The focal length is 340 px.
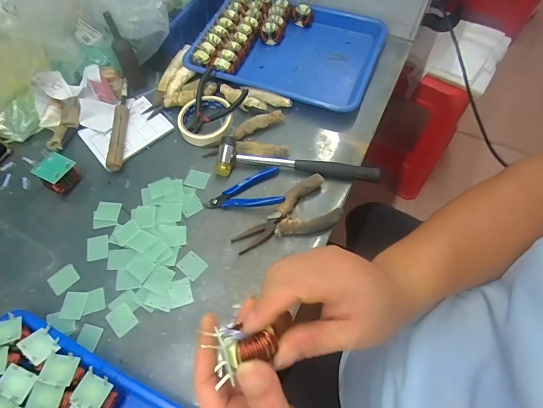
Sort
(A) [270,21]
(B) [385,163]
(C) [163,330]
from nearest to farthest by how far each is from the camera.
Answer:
(C) [163,330] < (A) [270,21] < (B) [385,163]

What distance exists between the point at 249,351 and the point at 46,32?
1.965ft

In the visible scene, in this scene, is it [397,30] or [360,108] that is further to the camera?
[397,30]

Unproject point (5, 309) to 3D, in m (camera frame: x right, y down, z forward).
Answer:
(-0.358, 0.142, 0.442)

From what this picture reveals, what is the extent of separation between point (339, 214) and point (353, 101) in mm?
213

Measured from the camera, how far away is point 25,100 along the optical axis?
0.55 m

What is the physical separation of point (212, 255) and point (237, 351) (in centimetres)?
25.0

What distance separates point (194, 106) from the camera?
58.1cm

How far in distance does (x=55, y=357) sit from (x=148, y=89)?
0.47 m

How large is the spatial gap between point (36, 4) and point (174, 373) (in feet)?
1.87

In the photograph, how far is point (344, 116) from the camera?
59.1cm

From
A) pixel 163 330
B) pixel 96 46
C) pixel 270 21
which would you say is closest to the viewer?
pixel 163 330

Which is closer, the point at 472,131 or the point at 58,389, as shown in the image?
the point at 58,389

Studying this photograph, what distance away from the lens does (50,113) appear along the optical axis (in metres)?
0.56

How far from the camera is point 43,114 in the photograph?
55.7 cm

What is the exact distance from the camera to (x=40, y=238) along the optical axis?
497mm

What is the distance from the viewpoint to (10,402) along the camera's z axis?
35.3 centimetres

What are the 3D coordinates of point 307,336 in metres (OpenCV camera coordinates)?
(0.025, 0.095, 0.245)

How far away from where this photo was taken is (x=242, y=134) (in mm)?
558

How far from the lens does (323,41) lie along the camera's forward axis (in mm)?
677

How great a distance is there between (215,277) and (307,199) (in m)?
0.18

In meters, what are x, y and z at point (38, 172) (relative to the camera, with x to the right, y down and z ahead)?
(-0.345, -0.046, 0.488)
